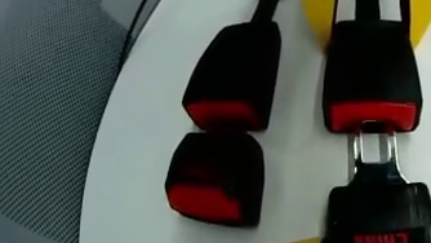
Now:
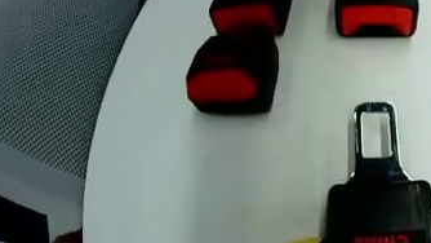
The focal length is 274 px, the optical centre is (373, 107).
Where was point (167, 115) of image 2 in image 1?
[150, 209]
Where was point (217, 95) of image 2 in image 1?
[198, 210]
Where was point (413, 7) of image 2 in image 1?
[416, 100]
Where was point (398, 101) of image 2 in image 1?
hidden
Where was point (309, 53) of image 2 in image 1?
[297, 153]
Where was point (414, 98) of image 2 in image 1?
hidden
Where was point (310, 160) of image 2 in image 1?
out of view
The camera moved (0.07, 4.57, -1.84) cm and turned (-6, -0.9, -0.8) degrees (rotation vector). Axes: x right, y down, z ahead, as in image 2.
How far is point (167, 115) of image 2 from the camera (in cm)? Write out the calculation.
Same point in image 1: (150, 209)
Lens distortion: too large to triangulate
Depth by eye ≈ 15.3 cm
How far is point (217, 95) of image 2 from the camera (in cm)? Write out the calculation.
Same point in image 1: (198, 210)
Lens distortion: too large to triangulate
Depth by eye ≈ 13.6 cm
